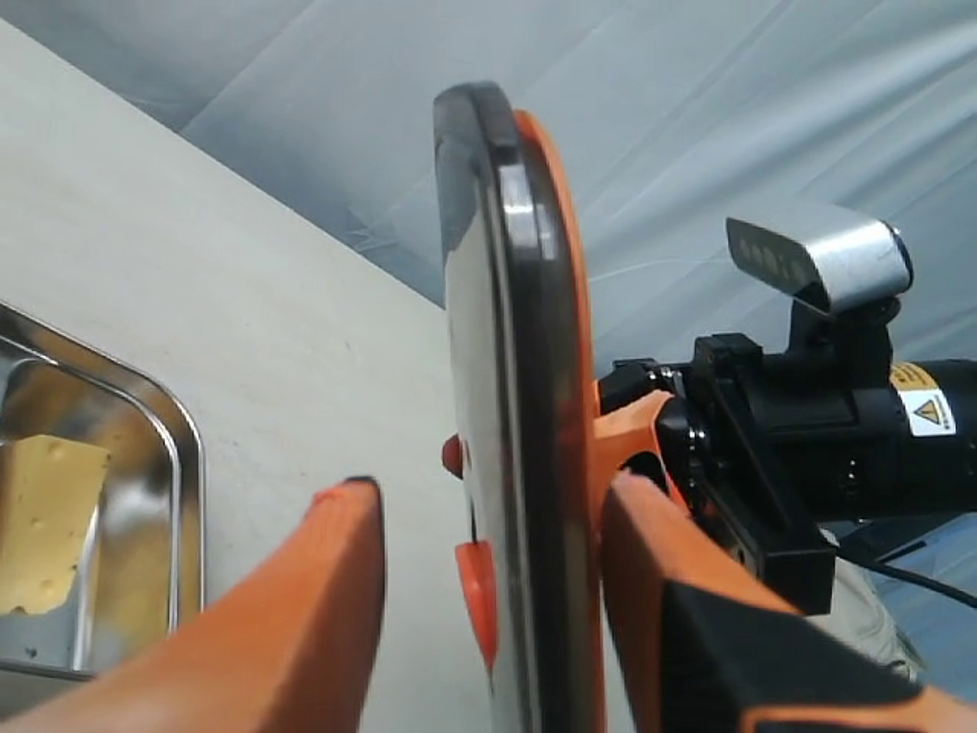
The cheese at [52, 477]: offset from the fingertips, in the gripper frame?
left: 18.5 centimeters, down: 9.8 centimeters, forward: 17.9 centimeters
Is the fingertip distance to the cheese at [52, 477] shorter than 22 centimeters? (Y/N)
N
